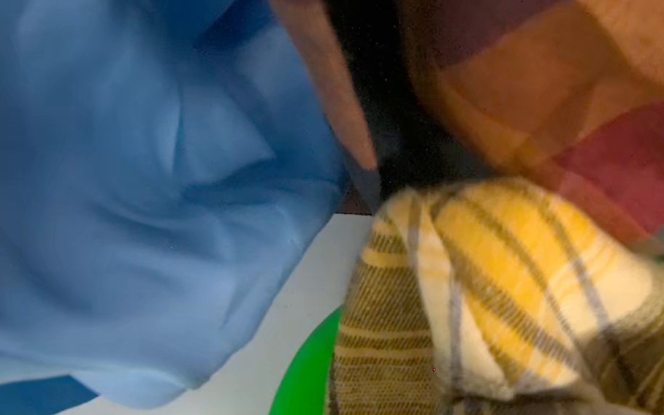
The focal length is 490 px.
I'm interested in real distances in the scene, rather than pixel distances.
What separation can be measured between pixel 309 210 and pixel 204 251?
0.041 metres

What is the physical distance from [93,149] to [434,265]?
0.089 meters

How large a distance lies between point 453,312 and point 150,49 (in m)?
0.103

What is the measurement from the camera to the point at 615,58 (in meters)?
0.071

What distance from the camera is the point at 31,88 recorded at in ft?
0.381

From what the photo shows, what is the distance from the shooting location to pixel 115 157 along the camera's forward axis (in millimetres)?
147

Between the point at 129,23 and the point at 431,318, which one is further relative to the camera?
the point at 129,23

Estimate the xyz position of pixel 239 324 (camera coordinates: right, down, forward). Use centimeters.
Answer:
(-2.2, 2.8, 12.8)

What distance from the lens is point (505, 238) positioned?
0.102 metres

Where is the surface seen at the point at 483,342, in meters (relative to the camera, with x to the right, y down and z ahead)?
(0.033, 0.027, 0.100)

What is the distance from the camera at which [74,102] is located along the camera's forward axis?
0.127m

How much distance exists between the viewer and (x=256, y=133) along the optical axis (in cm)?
22.2

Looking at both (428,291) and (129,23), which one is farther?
(129,23)

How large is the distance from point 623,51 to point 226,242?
98 mm

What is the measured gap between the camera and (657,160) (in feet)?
0.308

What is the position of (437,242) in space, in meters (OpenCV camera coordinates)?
(0.023, 0.007, 0.103)

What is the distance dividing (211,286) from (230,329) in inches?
0.44

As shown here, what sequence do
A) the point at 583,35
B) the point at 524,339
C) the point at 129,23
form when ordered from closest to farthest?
1. the point at 583,35
2. the point at 524,339
3. the point at 129,23

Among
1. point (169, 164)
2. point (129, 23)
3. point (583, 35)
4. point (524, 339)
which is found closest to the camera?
point (583, 35)

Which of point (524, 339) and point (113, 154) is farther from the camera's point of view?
point (113, 154)

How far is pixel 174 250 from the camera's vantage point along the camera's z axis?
12.4 centimetres

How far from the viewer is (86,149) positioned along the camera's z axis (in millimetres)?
136
